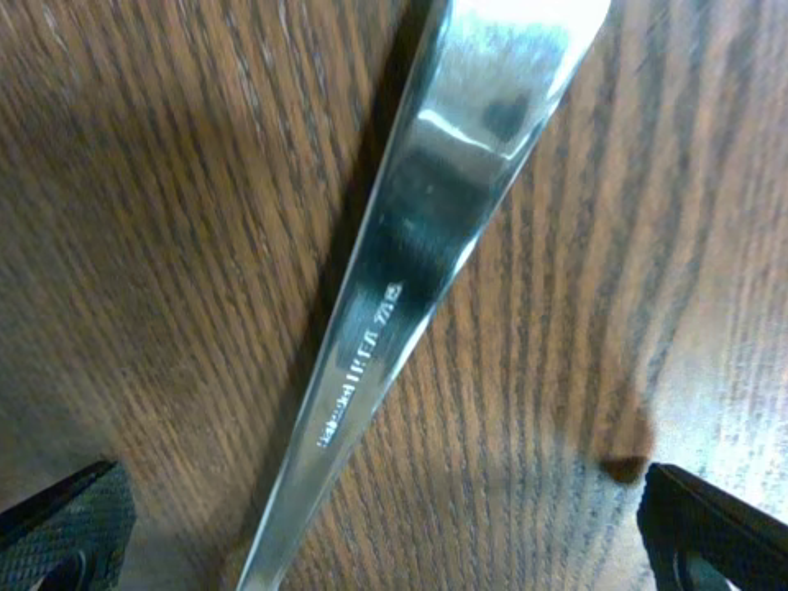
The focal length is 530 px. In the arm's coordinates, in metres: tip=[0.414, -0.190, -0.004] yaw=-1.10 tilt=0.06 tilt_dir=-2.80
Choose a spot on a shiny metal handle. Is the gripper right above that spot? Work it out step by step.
Shiny metal handle: pixel (401, 296)
Spot straight below the gripper: (378, 474)
Gap right in the picture ≈ 0.003 m
Gap up in the picture ≈ 0.038 m
Picture right, in the arm's axes = (cos(yaw), sin(yaw)) = (cos(-1.10), sin(-1.10)) = (0.454, -0.891)
Picture up, in the arm's axes = (-sin(yaw), cos(yaw)) = (0.891, 0.454)
Move = gap right × picture right + gap up × picture up = 0.003 × (0.454, -0.891) + 0.038 × (0.891, 0.454) = (0.035, 0.015) m
Target = tip + move = (0.414, -0.190) + (0.035, 0.015) = (0.449, -0.175) m
Distance to move = √(0.035² + 0.015²) = 0.038 m
Lined up (within 0.02 m)? 0.038 ≥ 0.02, so no
